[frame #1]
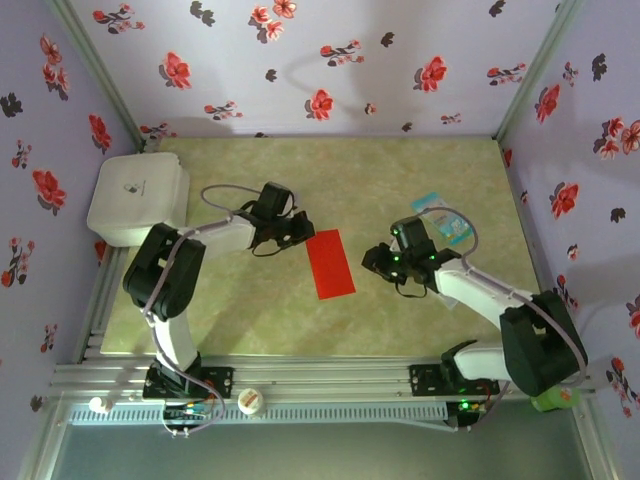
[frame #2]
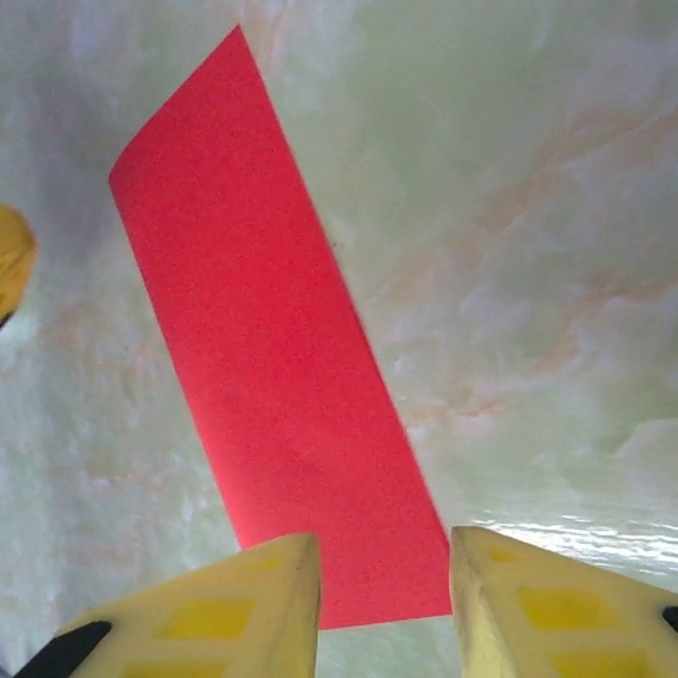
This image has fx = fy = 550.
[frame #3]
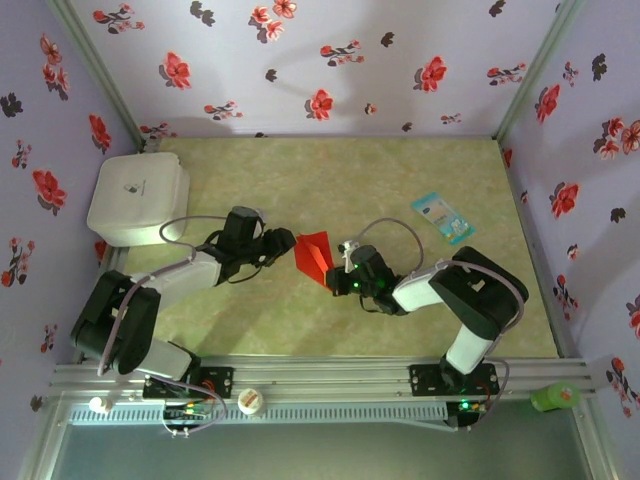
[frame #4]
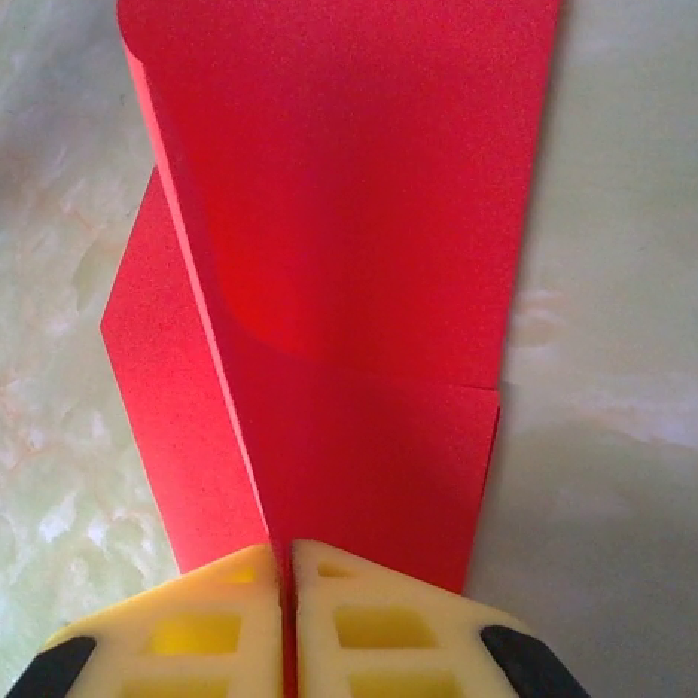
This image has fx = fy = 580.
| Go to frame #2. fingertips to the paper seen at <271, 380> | 113 mm |
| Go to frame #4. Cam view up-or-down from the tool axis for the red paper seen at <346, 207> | Up |
